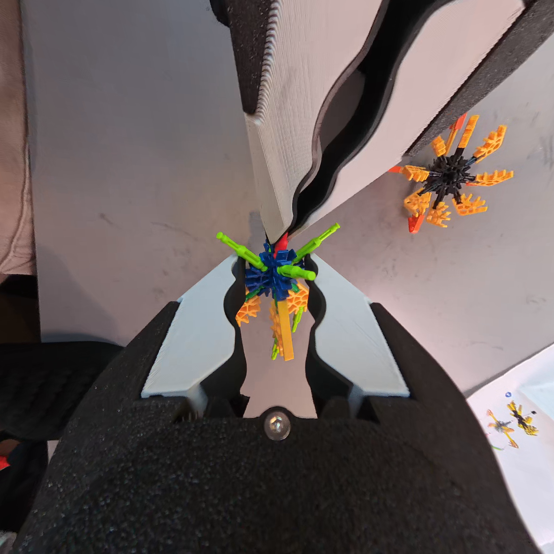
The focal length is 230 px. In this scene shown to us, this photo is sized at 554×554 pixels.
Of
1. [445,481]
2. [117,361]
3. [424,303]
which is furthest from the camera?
[424,303]

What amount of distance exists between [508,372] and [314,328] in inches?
12.02

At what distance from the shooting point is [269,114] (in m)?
0.067

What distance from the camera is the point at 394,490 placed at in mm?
43

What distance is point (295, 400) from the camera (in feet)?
0.887

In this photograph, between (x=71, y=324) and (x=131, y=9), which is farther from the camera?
(x=71, y=324)

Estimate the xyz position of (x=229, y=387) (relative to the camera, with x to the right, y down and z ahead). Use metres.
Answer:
(-0.015, 0.034, 0.071)

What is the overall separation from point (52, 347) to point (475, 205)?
0.362m

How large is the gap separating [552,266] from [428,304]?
10.5 cm

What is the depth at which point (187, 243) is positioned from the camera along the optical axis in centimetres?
18.7

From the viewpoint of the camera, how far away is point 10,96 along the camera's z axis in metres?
0.137

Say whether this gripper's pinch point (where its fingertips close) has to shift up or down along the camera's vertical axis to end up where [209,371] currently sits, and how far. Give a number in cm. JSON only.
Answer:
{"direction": "down", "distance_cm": 4.2}

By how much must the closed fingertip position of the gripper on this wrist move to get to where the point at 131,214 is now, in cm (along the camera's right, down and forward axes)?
(-11.0, -3.3, 2.3)

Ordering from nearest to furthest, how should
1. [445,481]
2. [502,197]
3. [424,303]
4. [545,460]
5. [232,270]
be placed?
1. [445,481]
2. [232,270]
3. [502,197]
4. [424,303]
5. [545,460]

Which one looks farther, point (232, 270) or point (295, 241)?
point (295, 241)

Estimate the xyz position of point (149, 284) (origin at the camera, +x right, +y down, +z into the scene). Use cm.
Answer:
(-11.1, 0.6, 20.2)

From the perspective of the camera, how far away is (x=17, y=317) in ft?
0.918

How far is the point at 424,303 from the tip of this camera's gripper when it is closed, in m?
0.155

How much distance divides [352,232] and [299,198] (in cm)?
9.1

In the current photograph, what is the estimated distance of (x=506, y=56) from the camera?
65 millimetres

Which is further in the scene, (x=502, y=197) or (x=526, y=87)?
(x=502, y=197)

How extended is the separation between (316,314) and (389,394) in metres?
0.046

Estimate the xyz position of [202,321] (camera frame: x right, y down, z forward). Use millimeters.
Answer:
(-27, 16, 84)

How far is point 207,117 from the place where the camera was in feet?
0.495

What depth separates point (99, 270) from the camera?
0.195m

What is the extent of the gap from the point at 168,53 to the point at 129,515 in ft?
0.662

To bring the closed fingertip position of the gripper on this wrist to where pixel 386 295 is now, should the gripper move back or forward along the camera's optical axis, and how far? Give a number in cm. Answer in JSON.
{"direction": "forward", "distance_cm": 5.8}
